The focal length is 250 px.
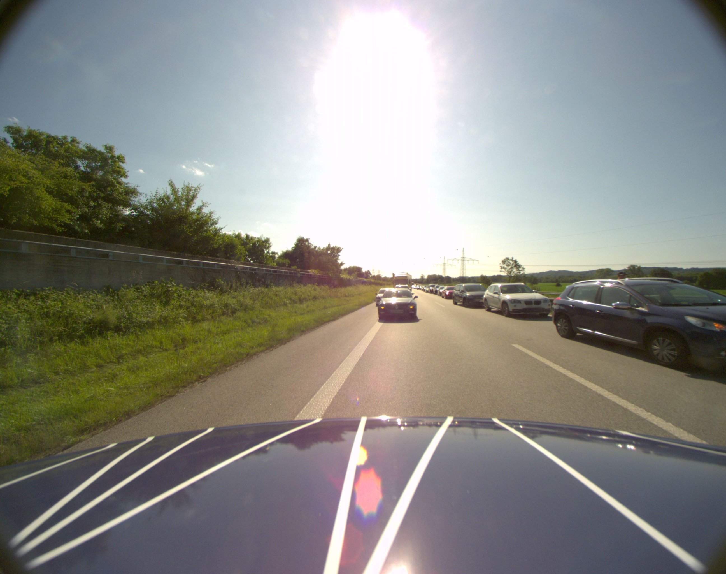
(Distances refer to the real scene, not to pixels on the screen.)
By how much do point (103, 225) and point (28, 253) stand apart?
10.4 feet

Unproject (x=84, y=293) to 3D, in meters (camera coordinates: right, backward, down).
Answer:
(-7.71, -7.02, 0.08)

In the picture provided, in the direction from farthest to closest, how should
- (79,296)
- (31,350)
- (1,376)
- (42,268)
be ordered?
(79,296) > (42,268) > (31,350) > (1,376)

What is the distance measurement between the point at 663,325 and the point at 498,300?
822 centimetres

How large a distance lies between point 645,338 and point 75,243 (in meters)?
15.0

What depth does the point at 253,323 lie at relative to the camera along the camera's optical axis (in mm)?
10796

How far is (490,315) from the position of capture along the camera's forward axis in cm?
1300

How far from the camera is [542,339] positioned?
285 inches

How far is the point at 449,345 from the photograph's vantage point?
7.03 metres

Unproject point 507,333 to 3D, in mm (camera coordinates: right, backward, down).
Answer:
(4719, -8433, 1427)

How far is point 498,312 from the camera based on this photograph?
1452 cm

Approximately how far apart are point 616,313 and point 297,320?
11.6m

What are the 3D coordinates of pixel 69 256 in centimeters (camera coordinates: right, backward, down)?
(-750, -648, -84)

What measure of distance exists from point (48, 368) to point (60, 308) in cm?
196

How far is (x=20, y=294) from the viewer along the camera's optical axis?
19.3ft

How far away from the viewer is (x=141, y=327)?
6.97 meters

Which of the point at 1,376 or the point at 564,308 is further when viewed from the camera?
the point at 564,308

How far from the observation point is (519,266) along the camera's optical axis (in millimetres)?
64465

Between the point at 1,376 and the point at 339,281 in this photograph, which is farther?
the point at 339,281

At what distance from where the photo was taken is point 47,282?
629 centimetres

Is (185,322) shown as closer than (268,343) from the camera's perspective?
No

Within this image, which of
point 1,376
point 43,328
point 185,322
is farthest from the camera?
point 185,322

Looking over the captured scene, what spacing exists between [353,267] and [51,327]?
5147 cm
